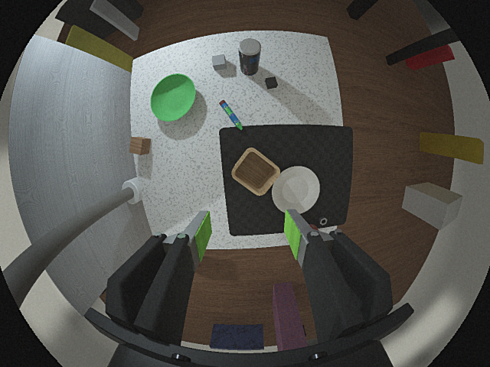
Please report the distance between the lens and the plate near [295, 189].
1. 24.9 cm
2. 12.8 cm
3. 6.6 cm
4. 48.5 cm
4.
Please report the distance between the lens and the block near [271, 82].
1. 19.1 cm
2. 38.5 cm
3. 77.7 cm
2.
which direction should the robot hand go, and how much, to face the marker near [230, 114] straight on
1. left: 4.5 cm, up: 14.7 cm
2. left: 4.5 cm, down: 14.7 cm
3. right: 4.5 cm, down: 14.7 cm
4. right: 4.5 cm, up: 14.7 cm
1.
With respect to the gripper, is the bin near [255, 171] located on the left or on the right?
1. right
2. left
1.
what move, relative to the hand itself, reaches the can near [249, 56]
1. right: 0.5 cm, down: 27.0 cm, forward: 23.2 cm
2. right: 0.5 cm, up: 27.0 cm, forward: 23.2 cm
2.
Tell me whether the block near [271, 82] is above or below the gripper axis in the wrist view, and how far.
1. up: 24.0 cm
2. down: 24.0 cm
1.
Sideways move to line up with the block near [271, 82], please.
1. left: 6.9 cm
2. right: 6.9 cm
2.
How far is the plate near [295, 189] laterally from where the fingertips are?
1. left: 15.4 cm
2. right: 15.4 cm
2.
